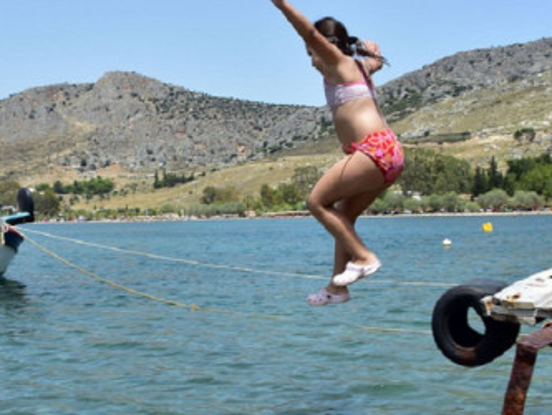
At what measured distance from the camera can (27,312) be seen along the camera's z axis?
2819cm

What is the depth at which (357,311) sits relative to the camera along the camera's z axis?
2460 cm

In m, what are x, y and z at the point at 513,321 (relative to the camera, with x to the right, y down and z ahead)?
(2.56, 1.23, 9.32)

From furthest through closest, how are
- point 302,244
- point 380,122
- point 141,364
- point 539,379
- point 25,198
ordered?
1. point 302,244
2. point 25,198
3. point 141,364
4. point 539,379
5. point 380,122

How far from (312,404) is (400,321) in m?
9.92

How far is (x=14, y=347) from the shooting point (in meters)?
19.9

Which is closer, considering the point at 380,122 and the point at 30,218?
the point at 380,122

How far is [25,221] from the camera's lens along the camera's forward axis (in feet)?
115

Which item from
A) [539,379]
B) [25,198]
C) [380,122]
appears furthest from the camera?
[25,198]

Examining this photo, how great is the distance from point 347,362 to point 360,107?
27.7ft

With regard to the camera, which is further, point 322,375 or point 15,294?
point 15,294

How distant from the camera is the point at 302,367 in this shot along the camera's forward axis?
1577 centimetres

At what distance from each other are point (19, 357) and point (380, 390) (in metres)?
8.63

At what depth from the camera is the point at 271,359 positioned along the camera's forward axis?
1678 centimetres

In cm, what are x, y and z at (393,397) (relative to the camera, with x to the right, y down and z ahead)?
(178, 288, 1302)

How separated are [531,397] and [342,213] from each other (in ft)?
18.5

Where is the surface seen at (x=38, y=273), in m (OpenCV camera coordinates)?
(-13.90, 3.84, 49.64)

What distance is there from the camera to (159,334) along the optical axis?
69.4 feet

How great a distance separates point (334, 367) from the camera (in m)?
15.6

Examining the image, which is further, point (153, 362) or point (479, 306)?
point (153, 362)

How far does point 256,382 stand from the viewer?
14462mm

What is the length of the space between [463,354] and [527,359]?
1.59m

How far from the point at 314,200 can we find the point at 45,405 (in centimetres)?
660
